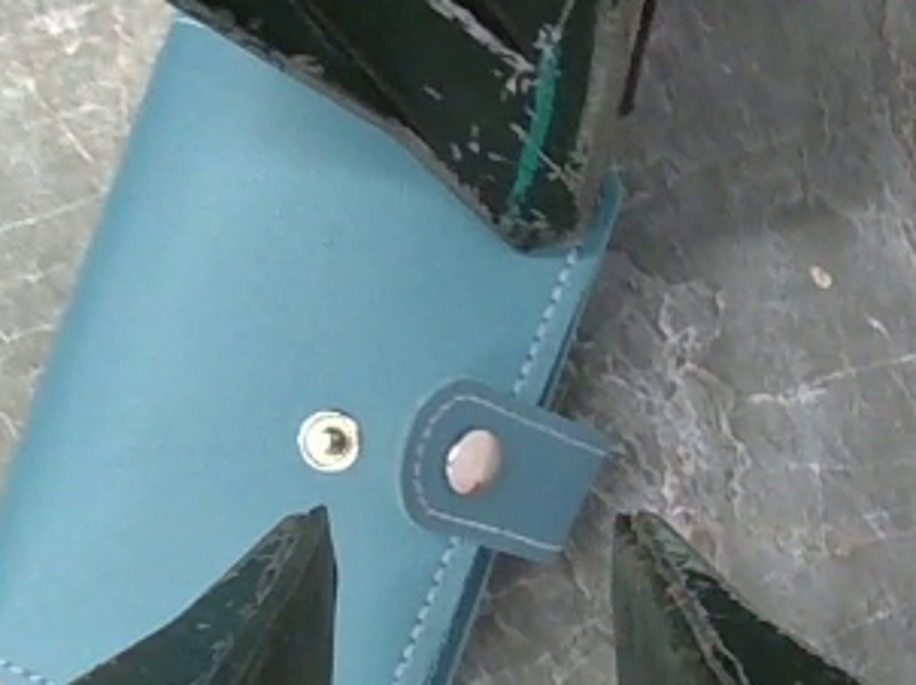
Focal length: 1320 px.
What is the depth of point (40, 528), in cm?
19.5
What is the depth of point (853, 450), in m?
0.217
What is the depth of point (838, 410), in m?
0.216
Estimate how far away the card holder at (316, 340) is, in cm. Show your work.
Actual size ≈ 8.1 cm
Opposite edges: (55, 346), (562, 539)
Size in the image = √((562 - 55)² + (539 - 346)²) = 542 px
Distance from the camera = focal length · actual size / size in the image = 1320 · 8.1 / 542 = 19.7 cm
